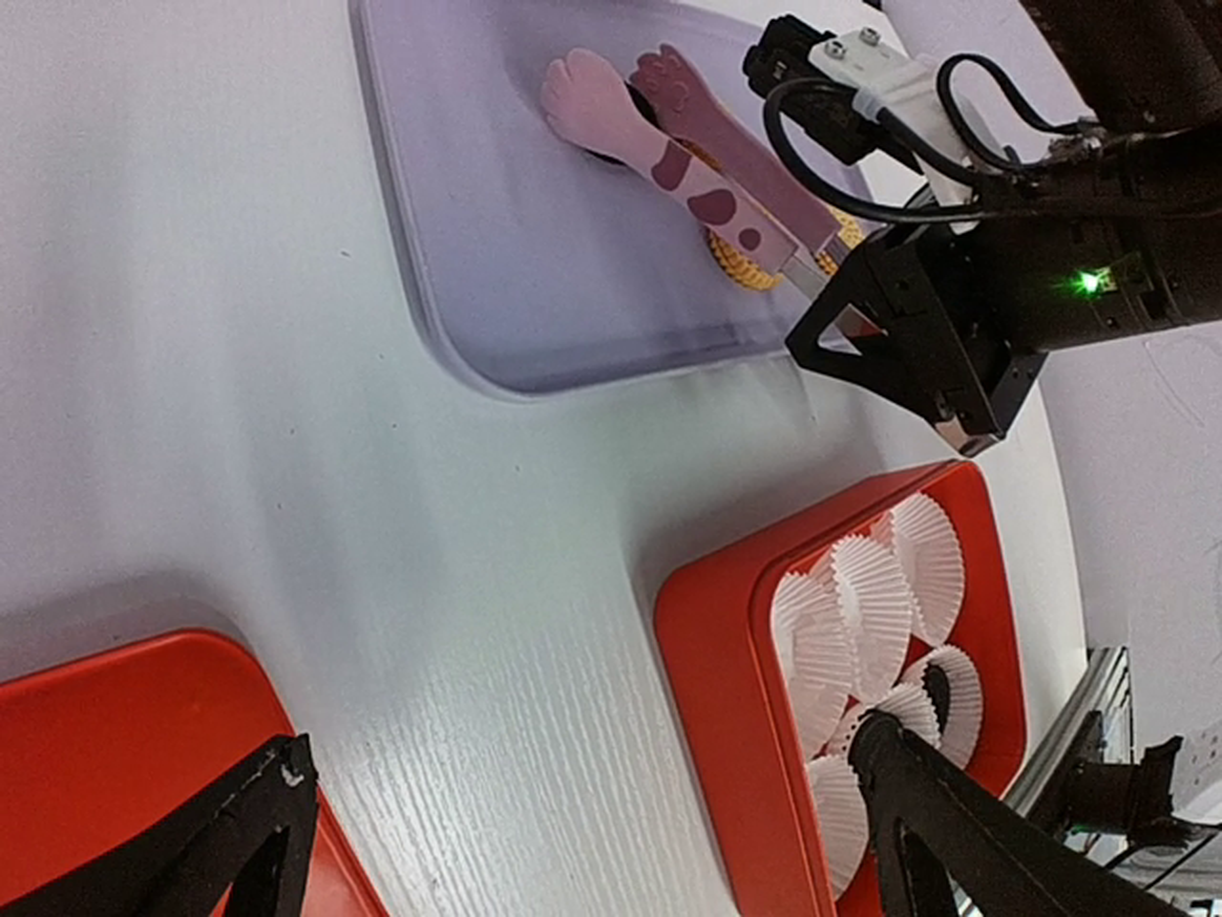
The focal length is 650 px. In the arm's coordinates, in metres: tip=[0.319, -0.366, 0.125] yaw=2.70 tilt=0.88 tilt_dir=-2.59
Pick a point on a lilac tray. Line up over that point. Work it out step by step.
Lilac tray: pixel (554, 276)
Spot straight below the gripper: (389, 697)
Error right in the image ≈ 0.052 m
Error up in the image ≈ 0.155 m
Image right, in the arm's axes = (cos(yaw), sin(yaw)) = (cos(2.70), sin(2.70)) = (-0.904, 0.427)
Image up, in the arm's axes = (-sin(yaw), cos(yaw)) = (-0.427, -0.904)
Move = error right × image right + error up × image up = 0.052 × (-0.904, 0.427) + 0.155 × (-0.427, -0.904) = (-0.113, -0.118) m
New position = tip + move = (0.319, -0.366) + (-0.113, -0.118) = (0.206, -0.484) m
Length of the move = √((-0.113)² + (-0.118)²) = 0.163 m
Lined up before moving (within 0.02 m)? 0.163 ≥ 0.02, so no
